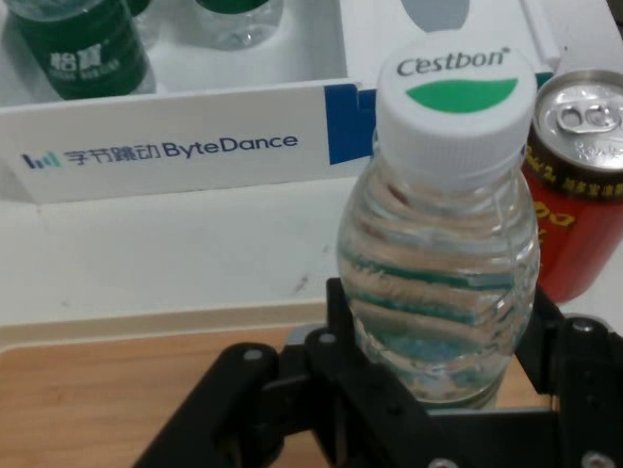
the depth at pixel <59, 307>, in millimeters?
353mm
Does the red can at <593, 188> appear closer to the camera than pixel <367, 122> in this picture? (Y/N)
Y
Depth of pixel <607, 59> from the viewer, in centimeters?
43cm
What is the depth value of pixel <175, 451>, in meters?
0.11m
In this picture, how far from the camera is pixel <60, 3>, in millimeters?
328mm
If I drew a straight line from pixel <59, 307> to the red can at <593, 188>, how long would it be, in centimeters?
27cm
